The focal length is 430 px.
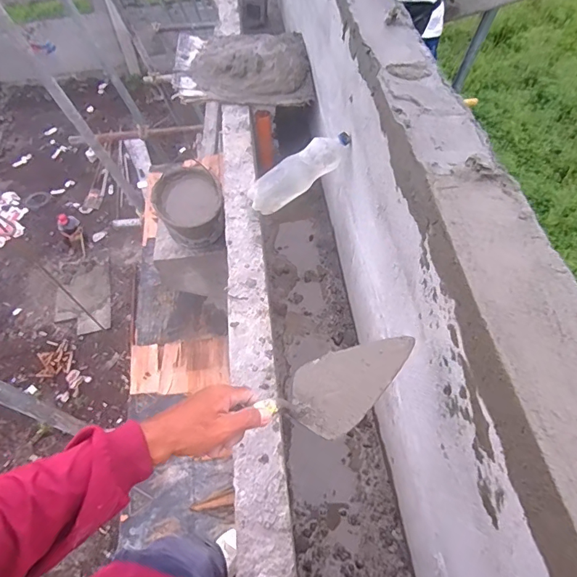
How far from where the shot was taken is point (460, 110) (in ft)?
2.184

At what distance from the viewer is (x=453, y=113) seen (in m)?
0.664

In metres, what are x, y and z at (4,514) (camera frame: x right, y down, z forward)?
(-0.237, 0.189, 0.361)

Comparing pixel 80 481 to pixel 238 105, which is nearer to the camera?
pixel 80 481

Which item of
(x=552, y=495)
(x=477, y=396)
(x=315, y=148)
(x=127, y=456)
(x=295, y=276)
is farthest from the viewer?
(x=295, y=276)

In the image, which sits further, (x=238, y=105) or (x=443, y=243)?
(x=238, y=105)

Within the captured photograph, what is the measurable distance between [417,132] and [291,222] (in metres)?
0.902

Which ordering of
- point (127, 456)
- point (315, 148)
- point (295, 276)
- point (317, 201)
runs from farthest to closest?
point (317, 201) → point (295, 276) → point (315, 148) → point (127, 456)

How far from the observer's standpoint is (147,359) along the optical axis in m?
1.616

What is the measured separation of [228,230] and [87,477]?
0.783 meters

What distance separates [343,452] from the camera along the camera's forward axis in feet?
3.435

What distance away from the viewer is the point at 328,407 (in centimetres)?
55.2

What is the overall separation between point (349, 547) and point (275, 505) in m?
0.315

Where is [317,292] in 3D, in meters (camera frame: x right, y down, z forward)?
(0.088, 0.012, 1.326)

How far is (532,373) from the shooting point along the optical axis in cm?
41.8

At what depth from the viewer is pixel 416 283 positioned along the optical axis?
0.671 m

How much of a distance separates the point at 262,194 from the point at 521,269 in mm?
745

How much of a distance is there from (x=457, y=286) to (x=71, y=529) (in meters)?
0.471

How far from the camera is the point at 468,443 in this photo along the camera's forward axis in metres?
0.540

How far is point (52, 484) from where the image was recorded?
39.1cm

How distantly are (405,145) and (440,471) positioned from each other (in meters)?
0.495

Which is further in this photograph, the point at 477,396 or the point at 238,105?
the point at 238,105

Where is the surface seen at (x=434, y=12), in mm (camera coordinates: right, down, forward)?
(503, -953, 1490)
